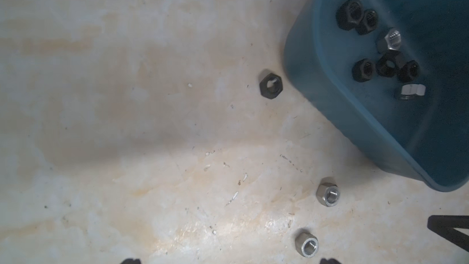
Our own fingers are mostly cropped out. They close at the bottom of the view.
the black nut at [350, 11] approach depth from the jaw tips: 0.194 metres
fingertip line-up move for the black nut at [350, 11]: 0.139 metres right, then 0.124 metres up
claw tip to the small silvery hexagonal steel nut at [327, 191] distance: 0.175 metres
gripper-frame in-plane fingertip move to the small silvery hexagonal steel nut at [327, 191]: 0.120 metres right, then 0.048 metres down
